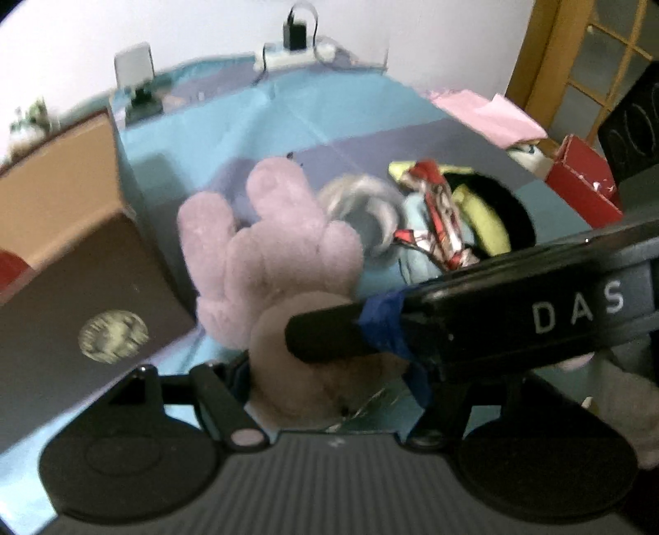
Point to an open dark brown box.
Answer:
(62, 264)

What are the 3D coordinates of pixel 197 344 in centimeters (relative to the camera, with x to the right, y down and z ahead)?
(-9.4, 4.7, 18.3)

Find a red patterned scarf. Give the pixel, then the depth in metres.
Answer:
(441,214), 0.224 metres

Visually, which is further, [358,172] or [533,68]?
[533,68]

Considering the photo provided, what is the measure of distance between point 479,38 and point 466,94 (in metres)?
0.377

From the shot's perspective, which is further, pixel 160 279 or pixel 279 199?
pixel 279 199

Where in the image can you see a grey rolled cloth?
[367,210]

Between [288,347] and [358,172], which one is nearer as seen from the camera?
[288,347]

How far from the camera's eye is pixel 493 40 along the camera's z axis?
0.826 meters

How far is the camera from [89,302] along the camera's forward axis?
0.356ft

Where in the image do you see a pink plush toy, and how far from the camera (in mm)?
(272,264), 151 mm

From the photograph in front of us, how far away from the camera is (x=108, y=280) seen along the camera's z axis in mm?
112

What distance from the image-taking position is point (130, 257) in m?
0.115

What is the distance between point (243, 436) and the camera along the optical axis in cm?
6.0

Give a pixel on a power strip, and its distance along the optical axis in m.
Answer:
(288, 54), 0.496 m

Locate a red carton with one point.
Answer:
(585, 181)

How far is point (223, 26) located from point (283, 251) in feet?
2.014

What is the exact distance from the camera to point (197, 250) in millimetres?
155

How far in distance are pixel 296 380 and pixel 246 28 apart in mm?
691

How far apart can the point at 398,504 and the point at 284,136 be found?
373 millimetres

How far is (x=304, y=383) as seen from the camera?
0.121 m

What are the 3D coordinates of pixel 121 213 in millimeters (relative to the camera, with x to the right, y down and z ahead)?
(-88, -24, 99)

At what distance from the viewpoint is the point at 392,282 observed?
23.0 centimetres
